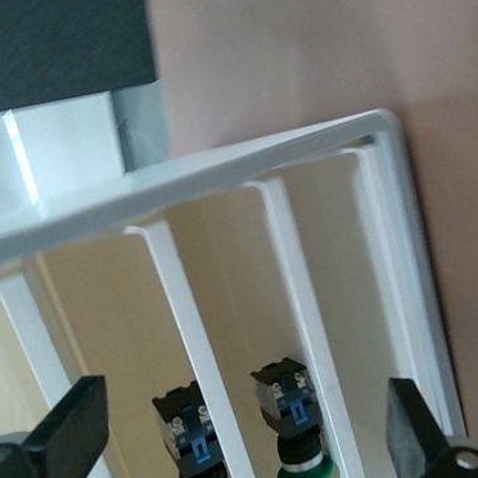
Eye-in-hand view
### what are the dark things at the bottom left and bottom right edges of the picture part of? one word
gripper

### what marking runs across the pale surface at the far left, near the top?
a bright white streak

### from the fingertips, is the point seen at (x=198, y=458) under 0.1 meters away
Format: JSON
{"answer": false}

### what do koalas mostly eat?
eucalyptus leaves

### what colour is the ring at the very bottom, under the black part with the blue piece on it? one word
green

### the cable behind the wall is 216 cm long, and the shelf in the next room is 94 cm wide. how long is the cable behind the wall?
216 cm

